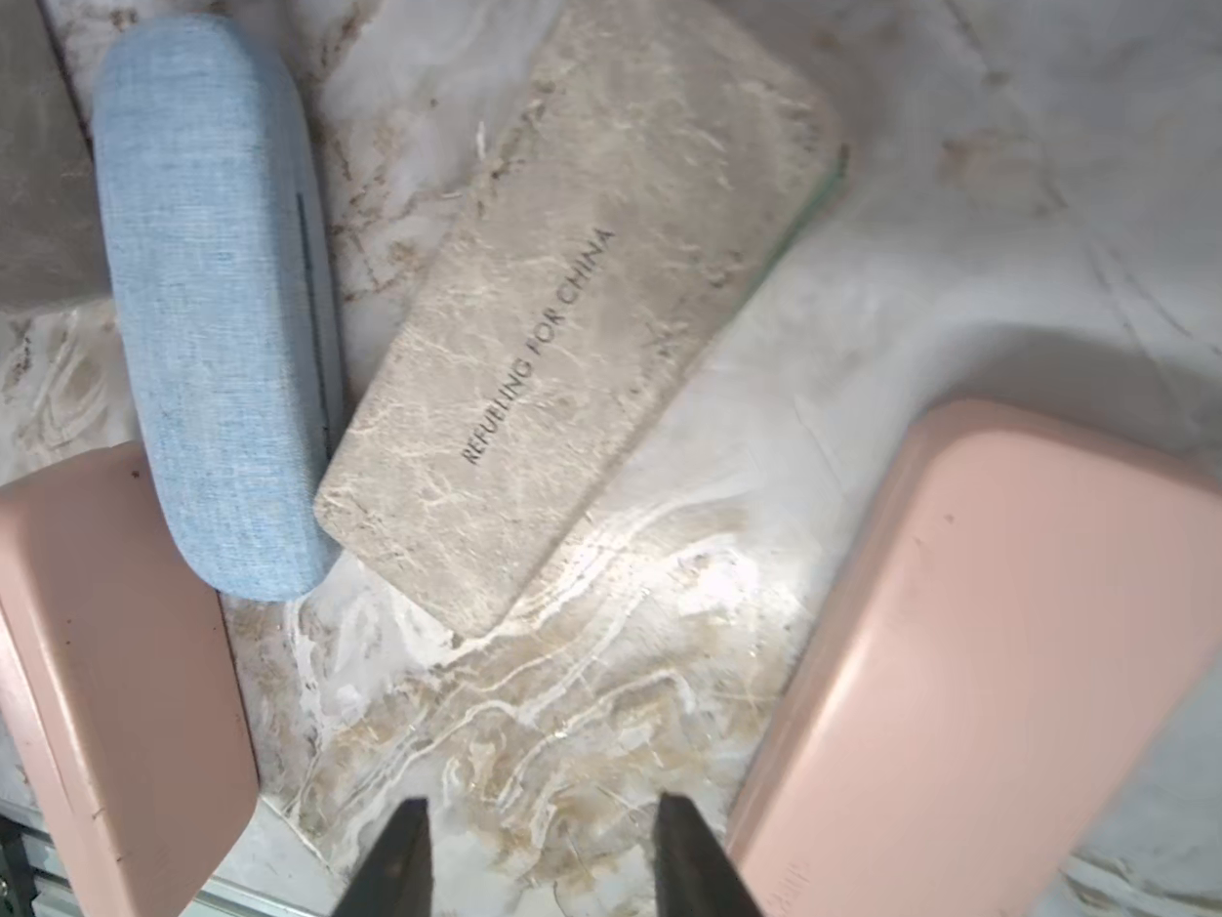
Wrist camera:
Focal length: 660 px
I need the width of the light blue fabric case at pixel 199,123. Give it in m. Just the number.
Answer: 0.062
